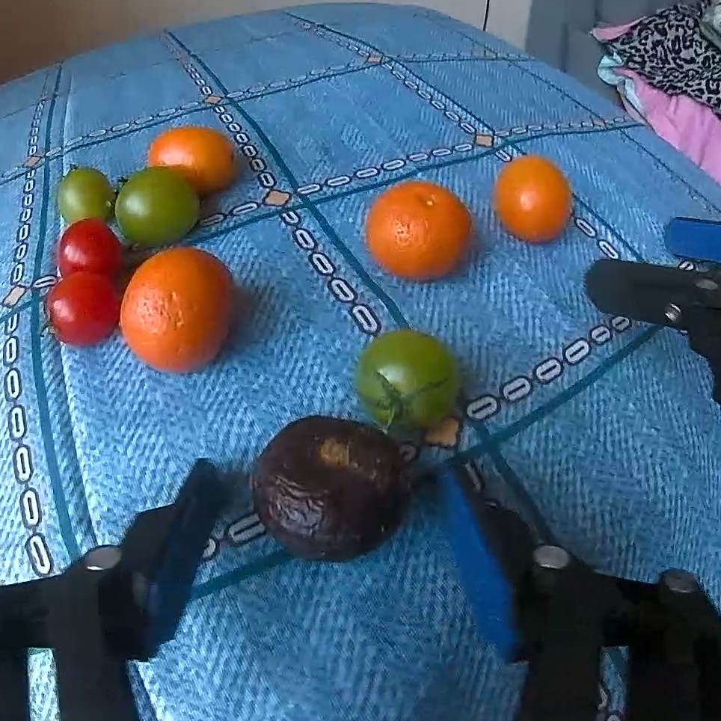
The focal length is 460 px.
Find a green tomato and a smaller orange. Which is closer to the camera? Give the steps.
Green tomato: at (405, 378), depth ~ 11.9 cm
Smaller orange: at (192, 157), depth ~ 18.2 cm
Compare the depths: 11.9 < 18.2
Answer: green tomato
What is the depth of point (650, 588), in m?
0.063
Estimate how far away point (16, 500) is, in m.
0.116
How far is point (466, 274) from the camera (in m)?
0.174
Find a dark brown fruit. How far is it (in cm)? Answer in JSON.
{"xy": [329, 488], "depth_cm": 9.8}
